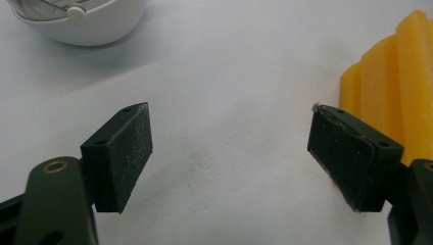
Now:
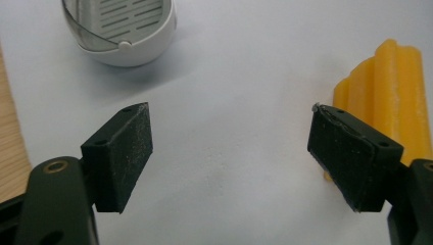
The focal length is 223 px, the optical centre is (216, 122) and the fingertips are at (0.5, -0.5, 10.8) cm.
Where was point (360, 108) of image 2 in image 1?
[379, 98]
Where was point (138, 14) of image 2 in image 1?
out of view
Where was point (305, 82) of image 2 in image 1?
[308, 68]
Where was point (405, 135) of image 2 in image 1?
out of view
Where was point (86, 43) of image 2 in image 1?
[27, 11]
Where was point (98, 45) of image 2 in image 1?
[44, 13]
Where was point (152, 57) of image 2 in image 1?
[120, 35]
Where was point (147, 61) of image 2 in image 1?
[114, 40]
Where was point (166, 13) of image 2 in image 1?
out of view
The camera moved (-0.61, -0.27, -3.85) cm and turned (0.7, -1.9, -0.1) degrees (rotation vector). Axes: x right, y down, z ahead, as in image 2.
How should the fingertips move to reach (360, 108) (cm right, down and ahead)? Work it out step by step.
Match in image 1: (379, 98)
Lens distortion: small
Corrected for the turn = (379, 98) rotated by (-0.7, 1.9, 0.1) degrees = (390, 100)
Disparity in x = 390 - 360 = 30 px
Pixels from centre = 390 - 216 = 174 px
Depth = (focal length × move right - pixels from centre × move ahead) / disparity = (223 × (-0.61) - 174 × (-3.85)) / 30 = (-136.03 - (-669.9)) / 30 = 533.87 / 30 = 17.8 cm
Right of the camera = (x - centre x) × depth / focal length = (360 - 216) × 17.8 / 223 = 11.5 cm
Down from the camera = (y - centre y) × depth / focal length = (108 - 122) × 17.8 / 223 = -1.1 cm
Offset = (right, down, depth) - fingertips = (11.5, -1.1, 17.8) - (0.5, -0.5, 10.8) = (11.0, -0.6, 7.0) cm
Between the fingers? no
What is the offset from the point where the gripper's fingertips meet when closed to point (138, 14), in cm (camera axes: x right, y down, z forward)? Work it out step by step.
Match in image 1: out of view, so can't triangulate
Depth ≈ 19.2 cm
Right of the camera = (x - centre x) × depth / focal length = (138 - 216) × 19.2 / 223 = -6.7 cm
Down from the camera = (y - centre y) × depth / focal length = (14 - 122) × 19.2 / 223 = -9.3 cm
Offset = (right, down, depth) - fingertips = (-6.7, -9.3, 19.2) - (0.5, -0.5, 10.8) = (-7.2, -8.8, 8.4) cm
Between the fingers? no
